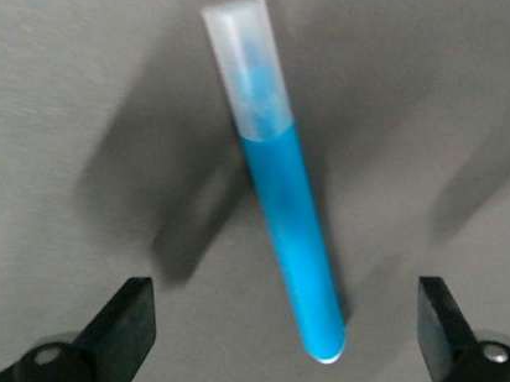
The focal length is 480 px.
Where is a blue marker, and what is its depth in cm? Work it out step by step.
Location: (293, 224)
Edge pixels: (255, 188), (307, 174)
Apparent span = √((307 − 255)² + (188 − 174)²) = 54 px
True span ≈ 1.6 cm
Depth = focal length × true span / apparent span = 480 × 1.6 / 54 = 14.2 cm
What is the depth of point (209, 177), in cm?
14.5
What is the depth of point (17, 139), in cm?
12.8
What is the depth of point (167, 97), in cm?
13.1
